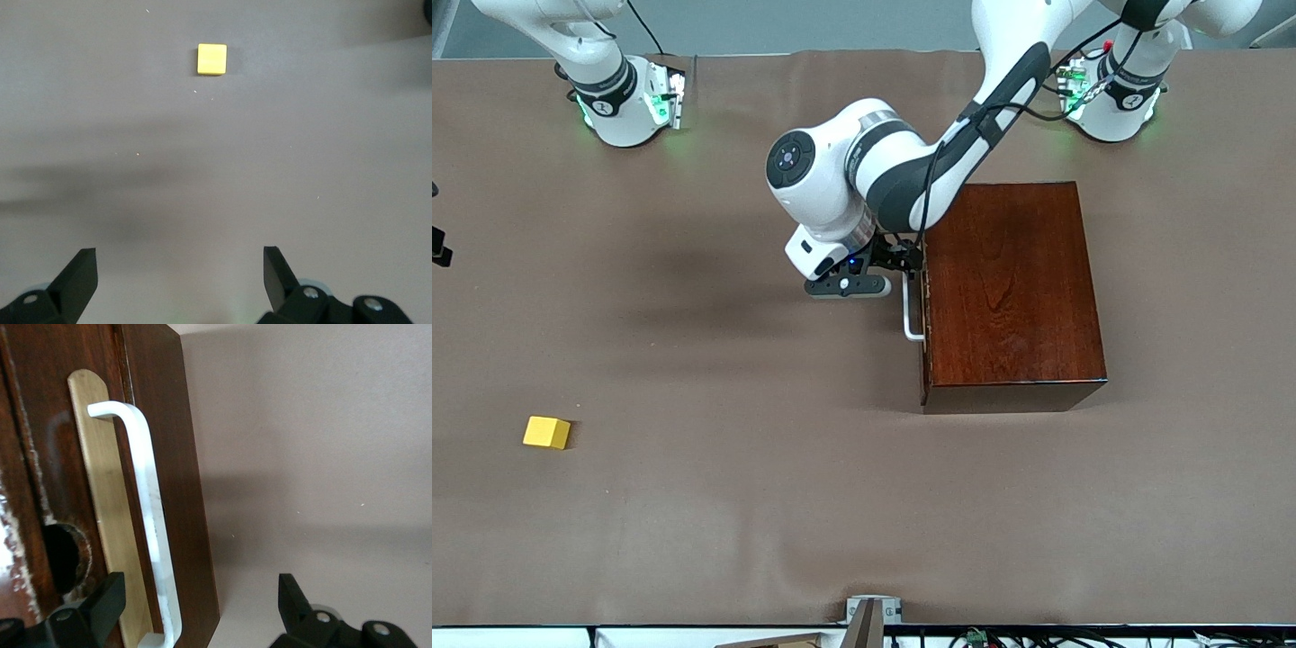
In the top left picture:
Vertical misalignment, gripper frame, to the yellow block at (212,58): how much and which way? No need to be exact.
Just 18cm up.
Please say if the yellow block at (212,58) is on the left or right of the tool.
That's right.
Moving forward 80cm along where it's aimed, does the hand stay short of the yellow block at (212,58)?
No
